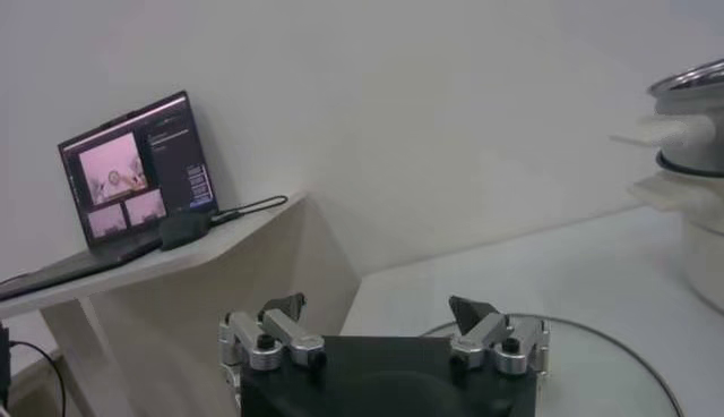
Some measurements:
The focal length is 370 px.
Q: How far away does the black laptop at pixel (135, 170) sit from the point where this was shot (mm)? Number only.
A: 777
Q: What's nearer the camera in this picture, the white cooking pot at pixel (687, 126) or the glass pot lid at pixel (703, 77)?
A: white cooking pot
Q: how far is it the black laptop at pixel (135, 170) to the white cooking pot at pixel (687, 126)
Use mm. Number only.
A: 885
